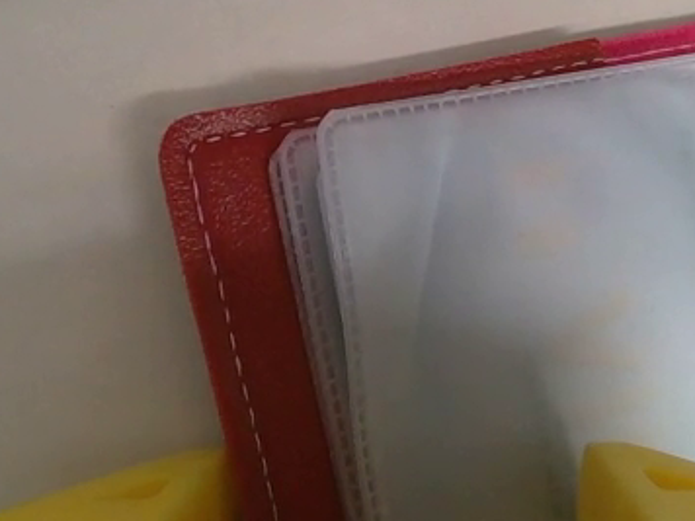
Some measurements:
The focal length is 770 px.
> The surface at (28, 110) — depth? Report lengths in cm. Number only.
9.0
> What depth would a depth sensor at the camera report for the surface at (215, 432)? Report lengths in cm. Number only.
9.6
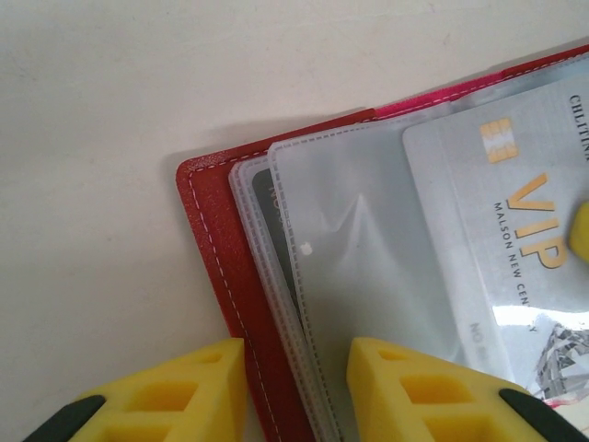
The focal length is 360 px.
> The surface at (472, 396) — depth? Report lengths in cm. Number only.
6.1
> What depth would a depth sensor at the camera report for the surface at (294, 117)? Report lengths in cm. Number only.
10.1
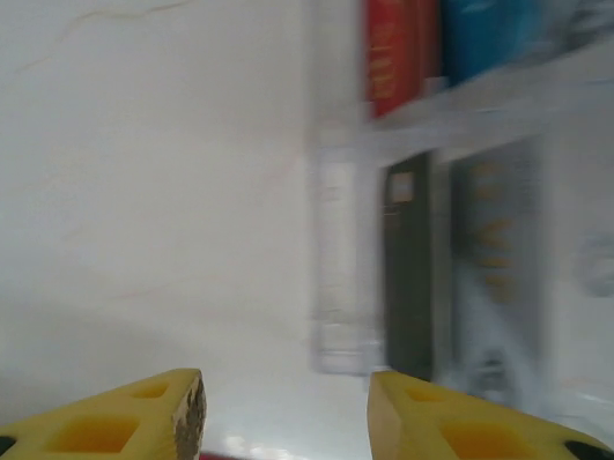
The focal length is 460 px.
> The surface at (217, 168) — depth? Report lengths in cm. Number only.
24.3
> What depth would a depth sensor at the camera report for the surface at (428, 398)? Report lengths in cm. Number only.
8.0
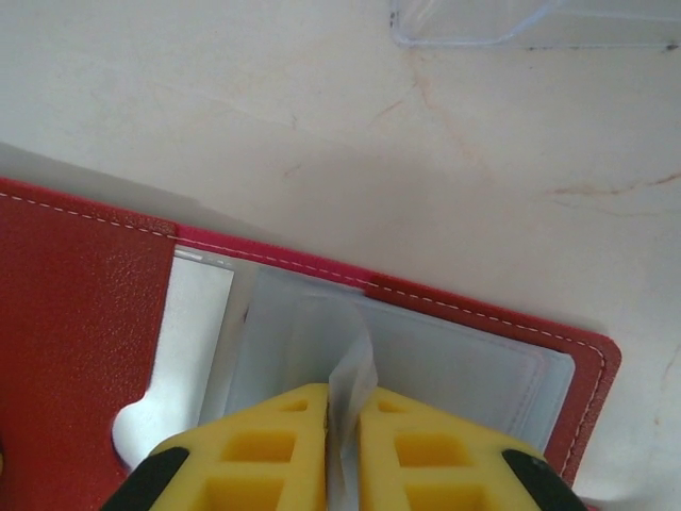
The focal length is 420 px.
> The surface at (242, 295) — depth? Report lengths in cm. Number only.
9.5
> What depth would a depth sensor at the camera report for the surface at (147, 258)? Report lengths in cm. Number only.
9.3
